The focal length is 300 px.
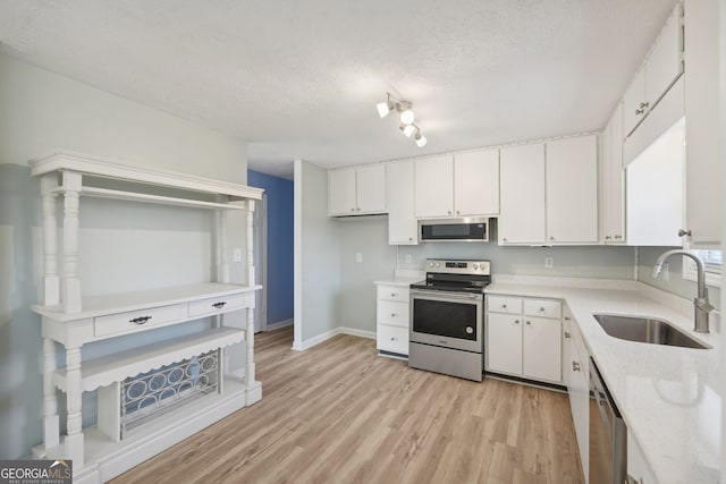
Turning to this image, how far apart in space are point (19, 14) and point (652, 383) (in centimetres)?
301

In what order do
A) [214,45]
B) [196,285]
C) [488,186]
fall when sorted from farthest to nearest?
[488,186]
[196,285]
[214,45]

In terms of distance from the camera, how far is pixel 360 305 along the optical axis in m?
4.38

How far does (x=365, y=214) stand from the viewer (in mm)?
4074

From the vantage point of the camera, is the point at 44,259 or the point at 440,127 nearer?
the point at 44,259

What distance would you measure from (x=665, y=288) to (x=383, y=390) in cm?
231

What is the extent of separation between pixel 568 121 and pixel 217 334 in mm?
3390

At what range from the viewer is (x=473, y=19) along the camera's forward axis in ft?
4.66

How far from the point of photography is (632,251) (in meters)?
2.87

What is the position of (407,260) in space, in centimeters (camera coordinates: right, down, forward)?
(59, 24, 402)

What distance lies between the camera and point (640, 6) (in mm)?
1318

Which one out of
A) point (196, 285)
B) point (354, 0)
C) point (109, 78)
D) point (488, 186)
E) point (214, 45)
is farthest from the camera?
point (488, 186)

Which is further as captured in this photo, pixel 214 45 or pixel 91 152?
pixel 91 152

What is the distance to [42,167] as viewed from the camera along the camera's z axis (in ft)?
5.48

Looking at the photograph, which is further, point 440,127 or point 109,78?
point 440,127

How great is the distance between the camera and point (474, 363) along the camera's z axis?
2.96 m

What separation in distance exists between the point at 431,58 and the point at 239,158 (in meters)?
2.12

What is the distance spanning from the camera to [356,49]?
1.65 meters

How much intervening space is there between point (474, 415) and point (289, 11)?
9.41ft

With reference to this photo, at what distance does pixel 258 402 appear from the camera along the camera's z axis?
8.43 ft

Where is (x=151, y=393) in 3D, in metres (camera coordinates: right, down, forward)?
(-1.49, 1.07, 2.15)

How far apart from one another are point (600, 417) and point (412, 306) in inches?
82.7

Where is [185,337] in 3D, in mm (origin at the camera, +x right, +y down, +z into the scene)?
(-1376, 739, 2363)
